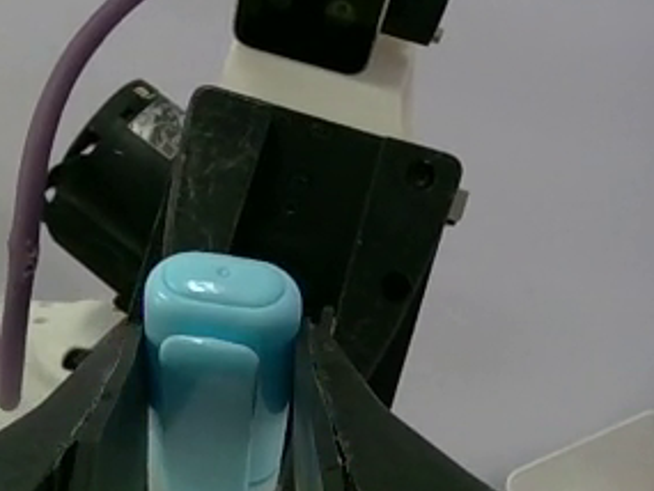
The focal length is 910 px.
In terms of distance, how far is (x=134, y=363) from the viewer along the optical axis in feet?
0.410

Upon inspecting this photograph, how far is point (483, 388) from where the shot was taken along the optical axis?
2.429 ft

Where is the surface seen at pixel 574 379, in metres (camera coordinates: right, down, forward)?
(0.195, 0.106, 0.736)

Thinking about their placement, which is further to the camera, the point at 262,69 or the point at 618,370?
the point at 618,370

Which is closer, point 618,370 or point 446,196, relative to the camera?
point 446,196

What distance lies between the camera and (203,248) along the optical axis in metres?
0.234

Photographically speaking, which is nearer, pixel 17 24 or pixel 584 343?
pixel 17 24

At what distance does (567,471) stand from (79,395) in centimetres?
46.0

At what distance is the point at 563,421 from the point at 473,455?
0.077 m

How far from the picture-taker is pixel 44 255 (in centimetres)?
72.3

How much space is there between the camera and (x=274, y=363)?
0.133 metres

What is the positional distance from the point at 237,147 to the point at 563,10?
0.480 meters

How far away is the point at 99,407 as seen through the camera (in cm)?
10.5

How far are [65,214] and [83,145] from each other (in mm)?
31

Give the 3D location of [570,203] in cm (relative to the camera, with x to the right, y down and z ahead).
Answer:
(18.2, -3.2, 69.8)

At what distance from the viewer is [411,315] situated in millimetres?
251

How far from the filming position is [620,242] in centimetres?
70.5
